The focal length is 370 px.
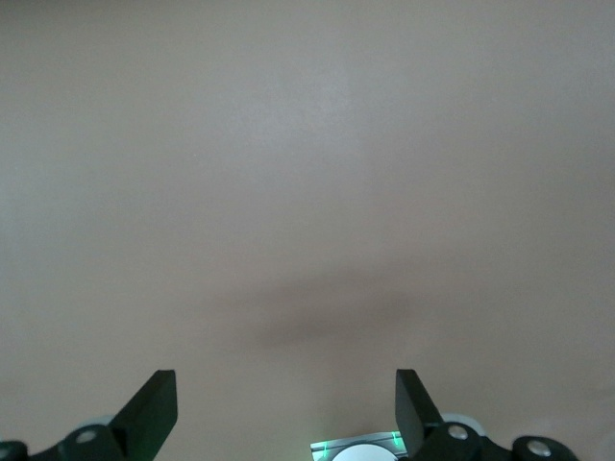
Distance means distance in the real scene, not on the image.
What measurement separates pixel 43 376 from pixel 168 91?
1.878ft

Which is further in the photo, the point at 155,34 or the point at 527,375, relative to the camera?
the point at 527,375

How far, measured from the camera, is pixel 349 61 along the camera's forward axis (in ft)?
1.93

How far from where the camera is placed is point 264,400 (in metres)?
0.69

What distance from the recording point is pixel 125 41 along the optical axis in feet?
1.94

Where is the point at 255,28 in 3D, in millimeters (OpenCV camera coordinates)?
(-87, -325, 583)

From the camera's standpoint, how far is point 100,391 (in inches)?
27.22

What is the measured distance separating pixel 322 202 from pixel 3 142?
0.55m

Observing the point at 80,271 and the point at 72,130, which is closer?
the point at 72,130

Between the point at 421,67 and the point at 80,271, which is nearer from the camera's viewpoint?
the point at 421,67

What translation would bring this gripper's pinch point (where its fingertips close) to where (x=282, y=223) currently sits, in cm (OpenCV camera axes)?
(-3.8, -8.2, 46.8)

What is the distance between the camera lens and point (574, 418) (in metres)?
0.68

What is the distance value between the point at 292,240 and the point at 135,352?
0.36 metres

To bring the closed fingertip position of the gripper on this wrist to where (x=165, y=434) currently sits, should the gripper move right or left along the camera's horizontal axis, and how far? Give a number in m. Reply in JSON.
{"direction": "left", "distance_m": 0.043}

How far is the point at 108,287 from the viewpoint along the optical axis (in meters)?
0.66

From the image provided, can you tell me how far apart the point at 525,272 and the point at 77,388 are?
32.99 inches

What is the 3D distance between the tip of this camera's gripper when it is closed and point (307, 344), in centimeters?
52.0

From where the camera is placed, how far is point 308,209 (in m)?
0.63

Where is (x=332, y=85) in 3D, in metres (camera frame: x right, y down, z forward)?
(0.036, -0.238, 0.595)

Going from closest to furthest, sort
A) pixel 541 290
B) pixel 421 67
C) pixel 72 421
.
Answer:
pixel 421 67 < pixel 541 290 < pixel 72 421

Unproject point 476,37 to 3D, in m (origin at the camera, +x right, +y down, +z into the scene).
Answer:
(0.259, -0.308, 0.578)

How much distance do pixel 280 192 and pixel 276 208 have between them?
0.092 ft

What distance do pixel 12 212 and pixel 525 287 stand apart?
89.9cm

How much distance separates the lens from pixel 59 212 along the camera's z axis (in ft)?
2.10

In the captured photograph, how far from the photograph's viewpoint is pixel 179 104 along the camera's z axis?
60.5 cm

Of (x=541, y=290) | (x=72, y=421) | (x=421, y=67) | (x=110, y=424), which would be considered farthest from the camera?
(x=72, y=421)

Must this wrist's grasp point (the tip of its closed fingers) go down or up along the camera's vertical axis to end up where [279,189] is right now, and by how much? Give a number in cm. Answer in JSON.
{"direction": "up", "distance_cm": 13.7}
